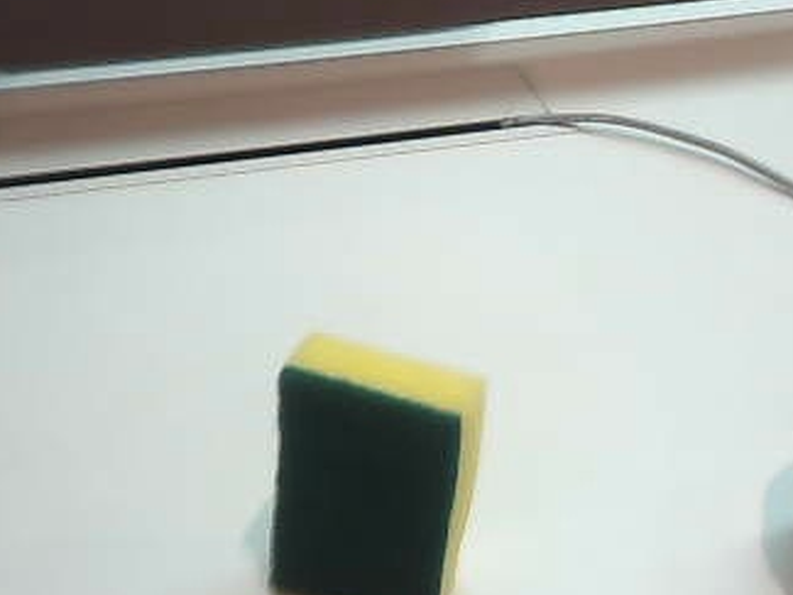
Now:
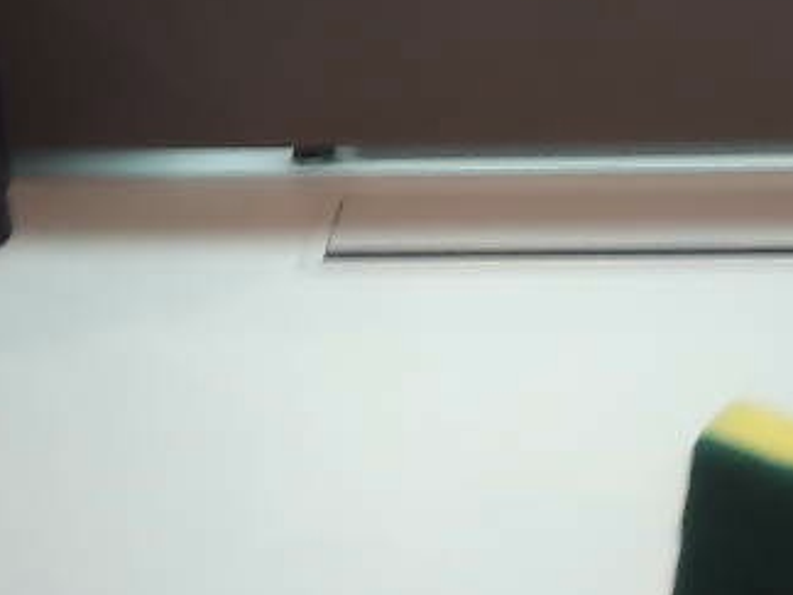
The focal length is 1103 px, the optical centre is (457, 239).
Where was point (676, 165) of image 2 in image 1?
[304, 55]
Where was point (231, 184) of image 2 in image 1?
out of view
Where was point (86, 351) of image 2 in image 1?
out of view
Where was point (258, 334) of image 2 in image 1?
out of view
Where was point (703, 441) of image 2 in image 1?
[287, 369]
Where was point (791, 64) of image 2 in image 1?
out of view
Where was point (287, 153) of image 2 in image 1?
out of view
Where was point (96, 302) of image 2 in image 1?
out of view
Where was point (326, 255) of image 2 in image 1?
out of view
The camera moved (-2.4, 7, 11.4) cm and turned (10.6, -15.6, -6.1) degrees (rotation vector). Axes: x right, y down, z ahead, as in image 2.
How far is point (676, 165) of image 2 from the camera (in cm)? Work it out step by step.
Same point in image 1: (304, 55)
Lens distortion: small
Without the rotation = (304, 55) rotated by (-10.6, 15.6, 6.1) degrees = (616, 263)
Parallax in y = 263 - 165 = 98 px
Pixels from centre = 263 - 239 = 24 px
Depth = (focal length * move down - pixels from centre * move ahead) / parallax = (1103 * 7 - 24 * 11.4) / 98 = (7721 - 273.6) / 98 = 7447.4 / 98 = 76.0 cm
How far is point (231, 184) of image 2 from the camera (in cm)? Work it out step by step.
Same point in image 1: out of view, so can't triangulate
Estimated depth: about 73.4 cm
